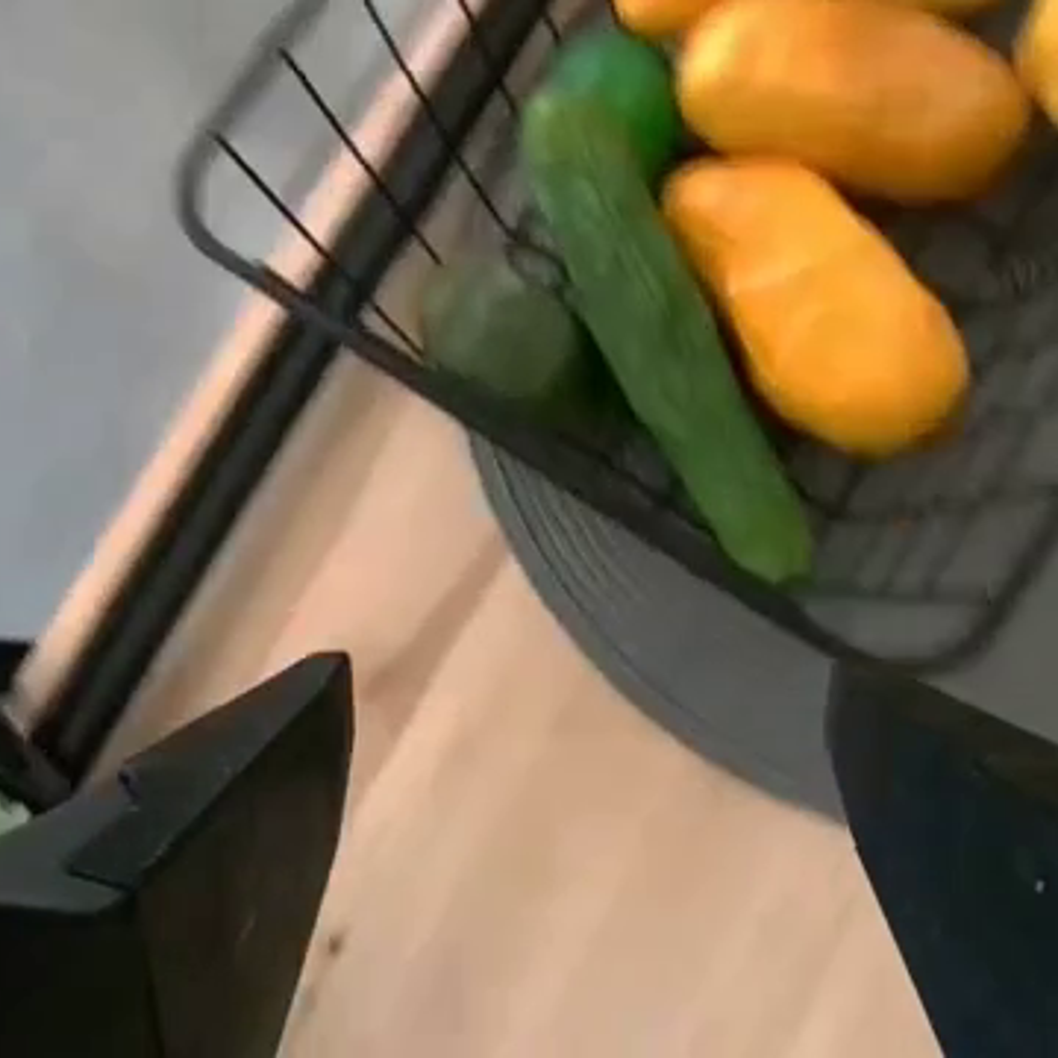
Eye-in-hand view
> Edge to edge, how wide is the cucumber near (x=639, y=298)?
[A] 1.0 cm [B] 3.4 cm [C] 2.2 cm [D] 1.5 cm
B
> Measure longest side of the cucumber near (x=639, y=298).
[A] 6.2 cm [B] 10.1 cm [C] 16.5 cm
C
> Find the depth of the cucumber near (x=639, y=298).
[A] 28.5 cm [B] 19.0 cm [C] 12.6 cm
A
